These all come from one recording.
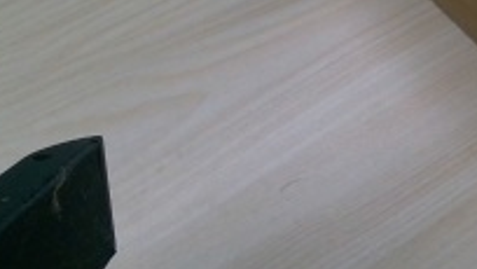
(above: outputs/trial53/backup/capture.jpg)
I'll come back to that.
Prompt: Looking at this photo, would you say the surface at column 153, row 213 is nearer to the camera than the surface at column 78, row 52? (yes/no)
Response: yes

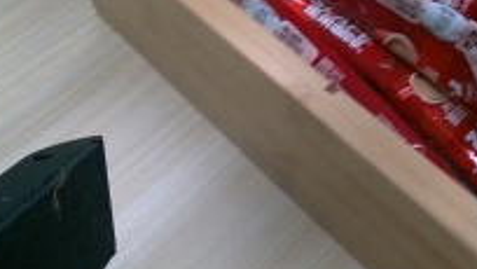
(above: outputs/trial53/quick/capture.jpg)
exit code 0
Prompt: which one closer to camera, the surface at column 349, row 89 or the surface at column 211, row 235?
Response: the surface at column 349, row 89

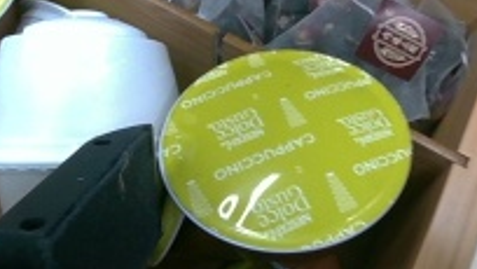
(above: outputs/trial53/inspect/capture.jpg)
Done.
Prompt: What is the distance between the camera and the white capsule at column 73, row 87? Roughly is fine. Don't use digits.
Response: eleven centimetres

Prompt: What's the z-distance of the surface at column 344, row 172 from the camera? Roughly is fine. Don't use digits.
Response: ten centimetres

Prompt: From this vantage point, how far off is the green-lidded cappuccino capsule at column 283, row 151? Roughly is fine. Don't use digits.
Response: eleven centimetres

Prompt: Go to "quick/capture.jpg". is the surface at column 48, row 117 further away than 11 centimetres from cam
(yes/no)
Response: yes

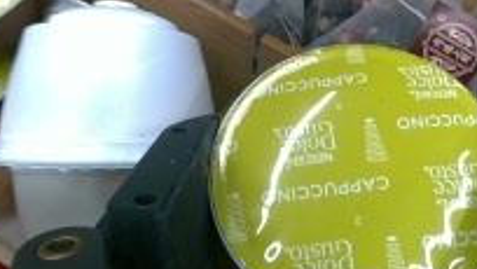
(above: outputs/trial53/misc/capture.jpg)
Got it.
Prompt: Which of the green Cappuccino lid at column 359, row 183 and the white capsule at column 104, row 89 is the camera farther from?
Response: the white capsule

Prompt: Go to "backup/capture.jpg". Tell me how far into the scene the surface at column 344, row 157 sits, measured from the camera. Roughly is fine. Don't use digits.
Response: twenty-one centimetres

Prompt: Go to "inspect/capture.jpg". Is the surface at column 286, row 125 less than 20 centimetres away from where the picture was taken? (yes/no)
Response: yes

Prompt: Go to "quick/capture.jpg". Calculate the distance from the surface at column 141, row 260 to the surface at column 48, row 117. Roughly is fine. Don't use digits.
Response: eight centimetres

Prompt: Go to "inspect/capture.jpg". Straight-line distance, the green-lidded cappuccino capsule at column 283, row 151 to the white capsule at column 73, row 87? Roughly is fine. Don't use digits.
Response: five centimetres

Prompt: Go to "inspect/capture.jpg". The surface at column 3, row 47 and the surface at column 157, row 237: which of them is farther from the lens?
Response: the surface at column 3, row 47

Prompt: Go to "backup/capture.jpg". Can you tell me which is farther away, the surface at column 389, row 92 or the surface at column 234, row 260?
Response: the surface at column 389, row 92

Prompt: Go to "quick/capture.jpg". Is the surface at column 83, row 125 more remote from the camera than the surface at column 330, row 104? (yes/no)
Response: yes

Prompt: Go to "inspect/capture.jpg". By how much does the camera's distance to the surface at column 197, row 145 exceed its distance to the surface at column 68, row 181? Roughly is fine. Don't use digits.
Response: three centimetres

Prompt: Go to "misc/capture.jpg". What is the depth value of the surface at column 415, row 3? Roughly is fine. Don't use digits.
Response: fourteen centimetres

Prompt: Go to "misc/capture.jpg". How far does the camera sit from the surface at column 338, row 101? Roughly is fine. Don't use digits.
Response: nine centimetres

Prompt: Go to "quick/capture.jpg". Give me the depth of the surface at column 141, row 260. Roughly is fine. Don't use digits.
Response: twenty-one centimetres

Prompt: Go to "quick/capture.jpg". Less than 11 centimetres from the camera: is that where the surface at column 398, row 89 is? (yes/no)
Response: no

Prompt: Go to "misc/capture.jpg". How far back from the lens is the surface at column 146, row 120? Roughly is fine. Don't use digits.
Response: ten centimetres

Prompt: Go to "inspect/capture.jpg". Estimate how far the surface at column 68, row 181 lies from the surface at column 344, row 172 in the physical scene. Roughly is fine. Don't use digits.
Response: five centimetres

